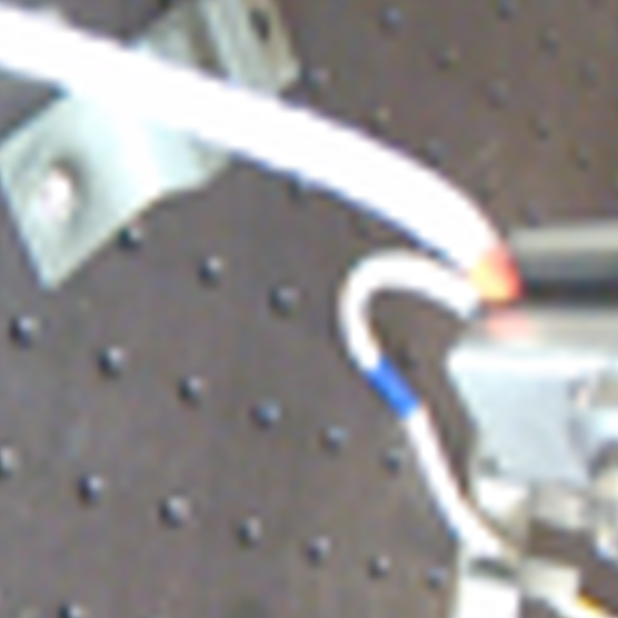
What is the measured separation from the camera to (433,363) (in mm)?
335

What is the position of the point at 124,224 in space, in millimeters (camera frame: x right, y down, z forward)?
(-48, -17, 268)

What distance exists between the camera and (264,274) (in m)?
0.295

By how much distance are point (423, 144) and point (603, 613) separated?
6.35 inches

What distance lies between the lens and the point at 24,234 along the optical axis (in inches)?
9.82

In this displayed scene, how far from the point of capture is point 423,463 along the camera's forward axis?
1.085ft

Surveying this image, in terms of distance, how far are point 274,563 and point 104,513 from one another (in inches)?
2.18

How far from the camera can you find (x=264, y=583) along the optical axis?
0.960 feet

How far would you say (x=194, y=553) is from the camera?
0.279 m

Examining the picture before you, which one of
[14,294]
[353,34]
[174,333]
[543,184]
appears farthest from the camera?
[543,184]

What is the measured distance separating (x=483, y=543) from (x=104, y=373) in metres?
0.142

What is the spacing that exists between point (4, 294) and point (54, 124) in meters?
0.034

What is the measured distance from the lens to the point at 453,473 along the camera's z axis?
1.114 ft

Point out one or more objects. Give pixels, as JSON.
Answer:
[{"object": "clip", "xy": [134, 124]}]

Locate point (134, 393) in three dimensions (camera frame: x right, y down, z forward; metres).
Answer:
(-0.045, 0.016, 0.269)

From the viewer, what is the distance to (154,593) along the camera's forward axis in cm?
27.1

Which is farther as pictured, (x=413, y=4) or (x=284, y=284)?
(x=413, y=4)

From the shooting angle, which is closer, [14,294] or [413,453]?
[14,294]
